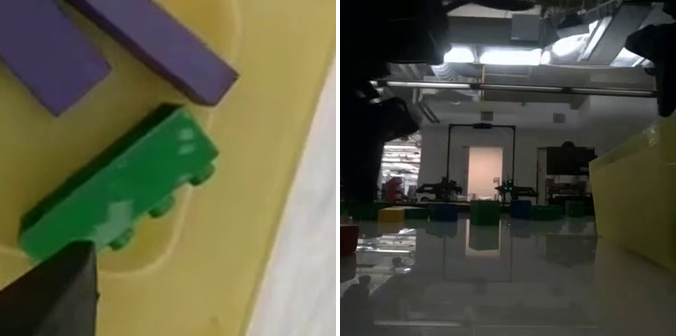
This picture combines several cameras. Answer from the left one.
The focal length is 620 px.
<question>How far does the camera sit from the point at 17,19? A rough figure will do. Don't use digits.</question>
<answer>one hundred ninety-two millimetres</answer>
<question>How far does the camera sit from the point at 169,228? A rough figure will do. Don't use digits.</question>
<answer>two hundred twenty-nine millimetres</answer>
<question>How far does the camera sit from the point at 285,146? A rough figure will do. Don't use digits.</question>
<answer>two hundred thirty-four millimetres</answer>
<question>How far does the camera sit from the point at 109,156? A rough figure will do. Don't use digits.</question>
<answer>one hundred ninety-seven millimetres</answer>
<question>How far does the camera sit from the point at 149,78? A rough figure will do. Don't use digits.</question>
<answer>two hundred nineteen millimetres</answer>
